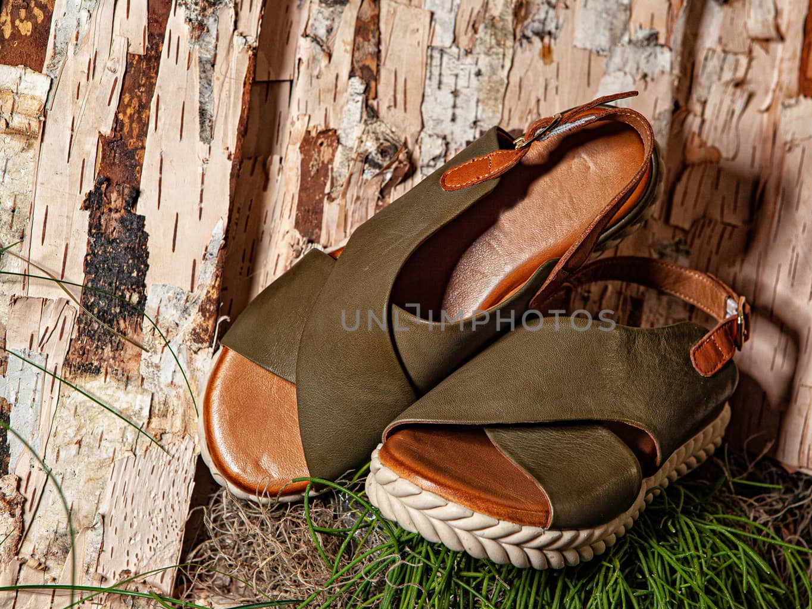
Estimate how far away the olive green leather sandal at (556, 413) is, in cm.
93.5
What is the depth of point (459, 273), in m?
0.967
